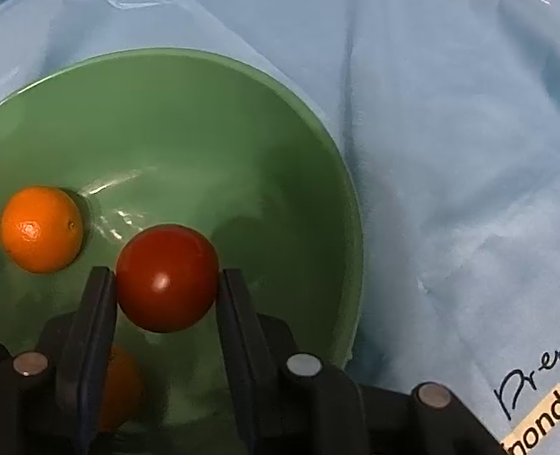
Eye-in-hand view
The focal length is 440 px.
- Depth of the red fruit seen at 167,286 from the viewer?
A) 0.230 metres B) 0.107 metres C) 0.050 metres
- B
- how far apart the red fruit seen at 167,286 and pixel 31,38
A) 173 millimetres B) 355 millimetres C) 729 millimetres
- B
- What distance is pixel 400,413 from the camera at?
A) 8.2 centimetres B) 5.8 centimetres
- A
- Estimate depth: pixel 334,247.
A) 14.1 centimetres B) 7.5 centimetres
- A
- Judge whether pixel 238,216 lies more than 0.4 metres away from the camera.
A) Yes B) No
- B
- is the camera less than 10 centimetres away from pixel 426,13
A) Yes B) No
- B
